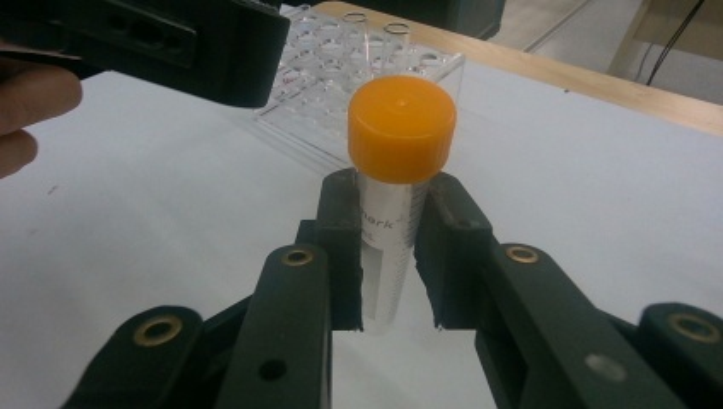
[INFO] width of the orange cap: 1.7 cm
[INFO] measured depth of the orange cap: 6.0 cm
